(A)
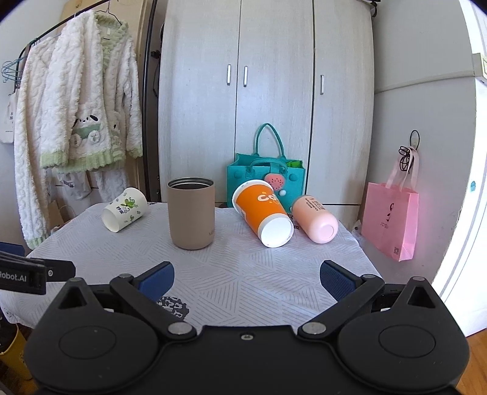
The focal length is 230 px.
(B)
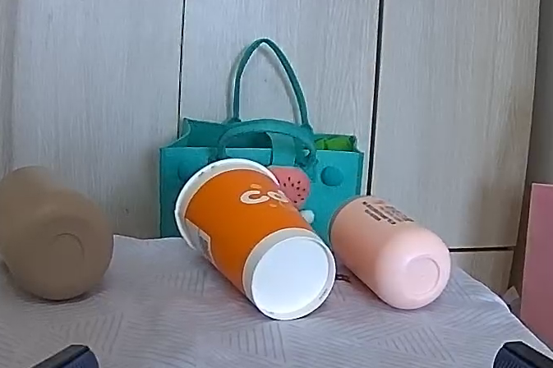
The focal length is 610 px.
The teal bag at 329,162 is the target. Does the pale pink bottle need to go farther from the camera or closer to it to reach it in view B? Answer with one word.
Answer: farther
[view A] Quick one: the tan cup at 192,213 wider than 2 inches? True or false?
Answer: true
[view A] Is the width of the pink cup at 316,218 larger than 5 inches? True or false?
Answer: false
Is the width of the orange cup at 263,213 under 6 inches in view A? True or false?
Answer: true
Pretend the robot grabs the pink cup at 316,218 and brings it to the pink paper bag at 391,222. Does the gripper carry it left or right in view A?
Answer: right
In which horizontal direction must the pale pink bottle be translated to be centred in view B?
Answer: left
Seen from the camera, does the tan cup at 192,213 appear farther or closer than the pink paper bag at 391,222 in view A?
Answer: closer
